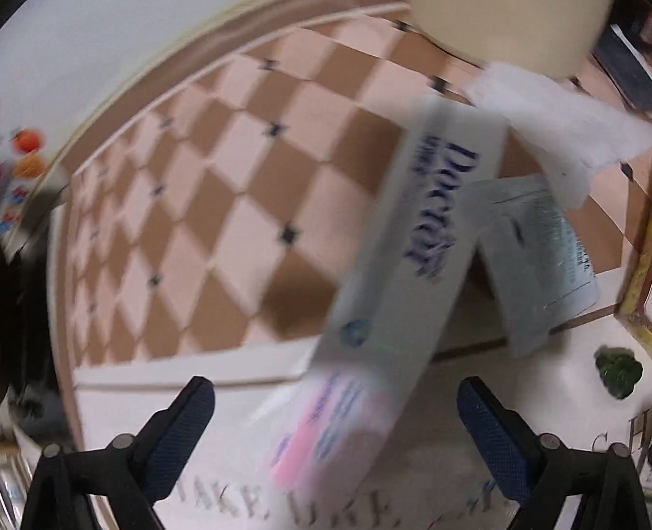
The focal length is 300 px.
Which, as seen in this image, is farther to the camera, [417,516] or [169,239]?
[169,239]

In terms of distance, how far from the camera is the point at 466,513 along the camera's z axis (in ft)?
0.35

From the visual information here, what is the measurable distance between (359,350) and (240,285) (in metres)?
0.09

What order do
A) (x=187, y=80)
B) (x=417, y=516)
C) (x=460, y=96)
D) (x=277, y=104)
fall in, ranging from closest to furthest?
(x=417, y=516)
(x=460, y=96)
(x=277, y=104)
(x=187, y=80)

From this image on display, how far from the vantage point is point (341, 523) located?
0.12 metres

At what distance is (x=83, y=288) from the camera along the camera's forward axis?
0.771ft

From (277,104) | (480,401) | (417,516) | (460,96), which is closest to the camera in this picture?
(480,401)

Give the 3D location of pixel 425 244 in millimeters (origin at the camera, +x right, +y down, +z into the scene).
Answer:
(39, -9, 113)

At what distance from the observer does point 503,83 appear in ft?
0.47

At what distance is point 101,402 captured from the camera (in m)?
0.20

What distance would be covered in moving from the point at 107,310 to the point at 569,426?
1.154ft

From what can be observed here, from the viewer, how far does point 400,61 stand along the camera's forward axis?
0.567ft

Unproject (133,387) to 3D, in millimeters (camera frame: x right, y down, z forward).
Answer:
(-158, 95, 188)

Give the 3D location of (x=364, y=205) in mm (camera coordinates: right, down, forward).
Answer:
(21, -33, 159)

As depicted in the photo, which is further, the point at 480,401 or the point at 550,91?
the point at 550,91

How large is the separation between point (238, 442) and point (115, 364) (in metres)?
0.14

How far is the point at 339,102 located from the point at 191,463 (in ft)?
0.89

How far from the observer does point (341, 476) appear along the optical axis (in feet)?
0.35

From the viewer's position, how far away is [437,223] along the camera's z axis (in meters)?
0.11

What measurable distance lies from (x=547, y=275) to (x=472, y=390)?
0.07m

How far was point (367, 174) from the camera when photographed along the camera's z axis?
162mm

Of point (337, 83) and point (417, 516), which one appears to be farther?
point (337, 83)

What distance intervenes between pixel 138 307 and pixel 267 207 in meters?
0.13
